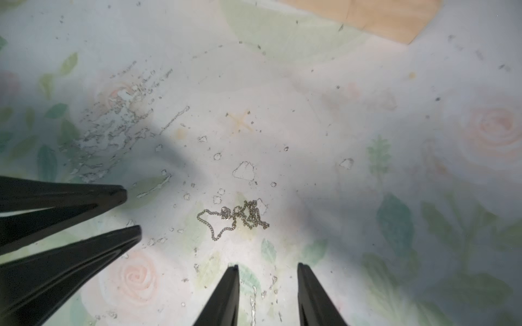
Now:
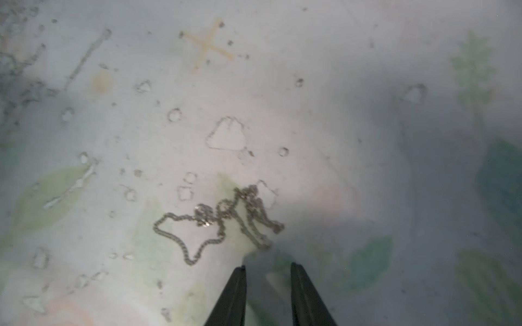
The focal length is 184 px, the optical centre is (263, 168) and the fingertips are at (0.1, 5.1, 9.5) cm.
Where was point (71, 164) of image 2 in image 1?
[156, 175]
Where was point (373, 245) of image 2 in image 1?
[316, 243]
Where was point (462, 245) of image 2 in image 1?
[366, 249]
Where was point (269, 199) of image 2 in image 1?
[263, 209]
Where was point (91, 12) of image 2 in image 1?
[181, 96]
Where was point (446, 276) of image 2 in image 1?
[356, 266]
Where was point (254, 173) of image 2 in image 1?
[256, 194]
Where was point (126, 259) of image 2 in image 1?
[178, 232]
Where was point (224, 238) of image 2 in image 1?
[235, 228]
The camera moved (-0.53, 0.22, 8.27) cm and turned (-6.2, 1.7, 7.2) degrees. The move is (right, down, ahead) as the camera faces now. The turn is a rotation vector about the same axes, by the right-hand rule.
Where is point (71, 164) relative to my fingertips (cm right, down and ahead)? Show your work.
Same point in image 1: (156, 175)
Lens distortion: small
Corrected for the turn = (156, 175) rotated by (6.2, -1.7, -7.2) degrees = (149, 169)
Shift in x = 149 − 71 = 78 px
Pixels from centre = 149 − 263 = -114 px
Depth = (focal length × move right − pixels from centre × move ahead) ÷ shift = (184 × (-0.53) − (-114) × 8.27) ÷ 78 = (-97.52 − (-942.78)) ÷ 78 = 845.26 ÷ 78 = 10.8 cm
Right of the camera = (x − centre x) × depth ÷ focal length = (71 − 263) × 10.8 ÷ 184 = -11.3 cm
Down from the camera = (y − centre y) × depth ÷ focal length = (164 − 168) × 10.8 ÷ 184 = -0.2 cm
From the fingertips = (right, down, depth) − fingertips = (-11.3, -0.2, 10.8) − (0.1, 5.1, 9.5) = (-11.4, -5.3, 1.3) cm
Is that point where the fingertips would close? no
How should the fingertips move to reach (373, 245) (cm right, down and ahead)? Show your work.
Same point in image 1: (316, 243)
Lens distortion: small
Corrected for the turn = (316, 243) rotated by (6.2, -1.7, -7.2) degrees = (316, 214)
Shift in x = 316 − 373 = -57 px
Pixels from centre = 316 − 263 = 53 px
Depth = (focal length × move right − pixels from centre × move ahead) ÷ shift = (184 × (-0.53) − 53 × 8.27) ÷ (-57) = (-97.52 − 438.31) ÷ (-57) = -535.83 ÷ (-57) = 9.4 cm
Right of the camera ≈ 5.6 cm
Down from the camera ≈ 3.6 cm
From the fingertips = (right, down, depth) − fingertips = (5.6, 3.6, 9.4) − (0.1, 5.1, 9.5) = (5.5, -1.5, -0.1) cm
Is that point where the fingertips would close? no
